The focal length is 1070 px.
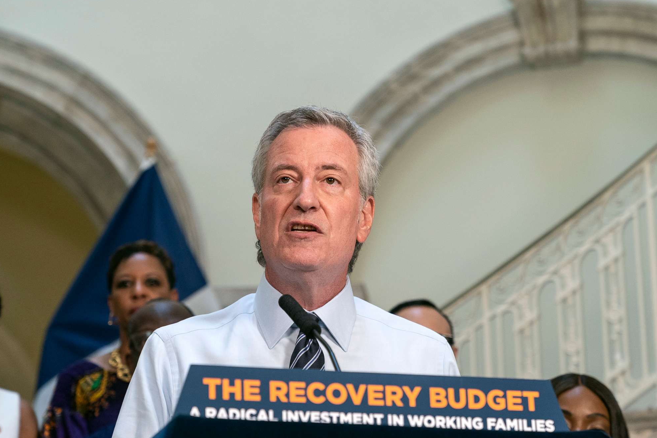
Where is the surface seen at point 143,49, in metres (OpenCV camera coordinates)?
(-1.29, -1.18, 7.49)

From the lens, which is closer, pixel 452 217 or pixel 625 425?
pixel 625 425

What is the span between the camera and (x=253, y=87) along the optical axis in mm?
7468

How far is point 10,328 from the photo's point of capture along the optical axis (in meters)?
10.2

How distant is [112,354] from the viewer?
3.49m

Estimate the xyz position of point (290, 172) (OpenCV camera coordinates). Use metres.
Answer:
(-0.06, -0.08, 1.74)

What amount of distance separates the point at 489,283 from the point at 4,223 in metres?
5.44

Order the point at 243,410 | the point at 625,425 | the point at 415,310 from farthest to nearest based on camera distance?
the point at 415,310 > the point at 625,425 > the point at 243,410

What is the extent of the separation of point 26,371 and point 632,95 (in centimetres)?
622

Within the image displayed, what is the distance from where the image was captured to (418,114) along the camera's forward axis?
24.5ft

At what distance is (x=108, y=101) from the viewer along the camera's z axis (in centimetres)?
733

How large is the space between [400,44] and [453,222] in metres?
1.29

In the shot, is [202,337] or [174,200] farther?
[174,200]

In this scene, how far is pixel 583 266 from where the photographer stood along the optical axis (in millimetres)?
6979

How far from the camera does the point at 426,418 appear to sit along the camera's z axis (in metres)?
1.23

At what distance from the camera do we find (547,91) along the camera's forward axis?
7455 millimetres

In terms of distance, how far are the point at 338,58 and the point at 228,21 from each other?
82 centimetres

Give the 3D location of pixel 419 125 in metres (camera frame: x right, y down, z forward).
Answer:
(0.64, -0.66, 7.58)

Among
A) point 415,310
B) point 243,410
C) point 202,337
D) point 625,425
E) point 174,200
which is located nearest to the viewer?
point 243,410

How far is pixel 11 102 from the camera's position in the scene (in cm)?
754

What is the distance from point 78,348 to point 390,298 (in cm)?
244

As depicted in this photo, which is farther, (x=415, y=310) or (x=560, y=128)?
(x=560, y=128)

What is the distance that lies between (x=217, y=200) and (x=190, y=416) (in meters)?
6.18
